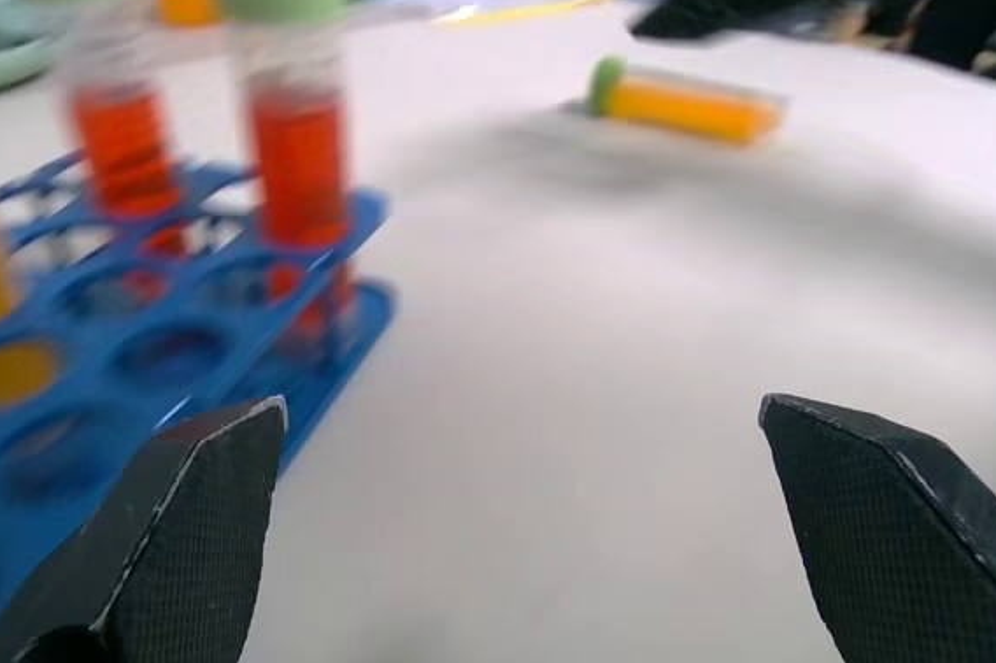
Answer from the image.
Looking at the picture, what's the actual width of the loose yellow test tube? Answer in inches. 1.2
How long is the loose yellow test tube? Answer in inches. 4.5
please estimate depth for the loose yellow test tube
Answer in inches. 16.5
